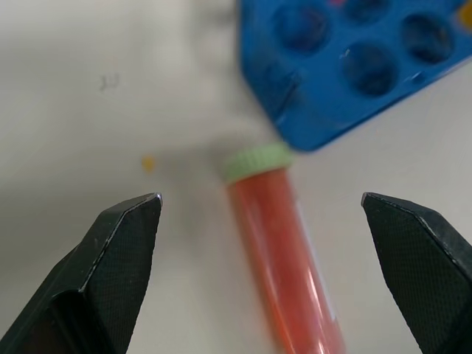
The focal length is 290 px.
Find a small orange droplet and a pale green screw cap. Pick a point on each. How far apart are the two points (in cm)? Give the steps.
Small orange droplet: at (148, 161), depth ≈ 15.3 cm
Pale green screw cap: at (268, 158), depth ≈ 14.2 cm
Difference in the image plane ≈ 6.1 cm
Depth difference = 15.3 − 14.2 = 1.1 cm
Straight-line distance = √(difference in the image plane² + depth difference²) = √(6.1² + 1.1²) = 6.2 cm
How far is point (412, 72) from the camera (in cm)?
13.8
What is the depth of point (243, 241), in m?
0.150
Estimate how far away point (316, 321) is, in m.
0.136
